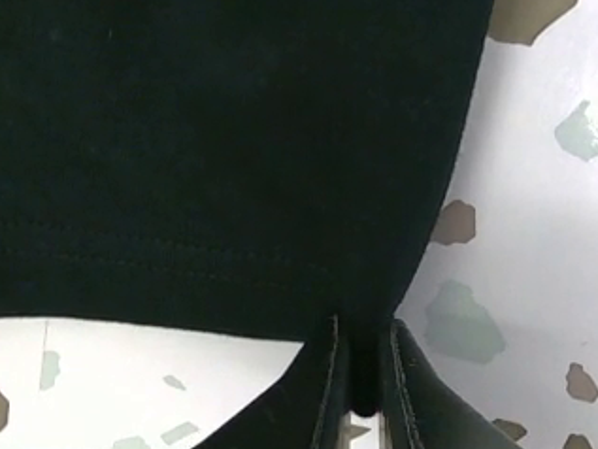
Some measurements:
Operator: What's the distance to the spot at pixel 402,116 from the camera position? Answer in cm.
Robot: 13 cm.
Operator: Camera-wise, the spot at pixel 408,191 or the spot at pixel 34,265, which is closer?
Robot: The spot at pixel 408,191.
Operator: How far apart are the spot at pixel 402,116 and the spot at pixel 510,368 in real space, point to point? Answer in cm.
Robot: 6 cm.
Operator: Estimate depth: the spot at pixel 510,368. Answer in cm.
Robot: 15 cm.
Operator: What's the z-distance of the spot at pixel 427,212 from the camera? Answer in cm.
Robot: 13 cm.
Operator: What's the as-the-crow-flies distance from the spot at pixel 427,212 to the spot at pixel 34,265? Answer in cm.
Robot: 8 cm.
Operator: Along the viewing direction, how far away is the spot at pixel 108,236? Answer in cm.
Robot: 16 cm.
Operator: Estimate the camera's range to the spot at pixel 472,321. Answer in cm.
Robot: 15 cm.
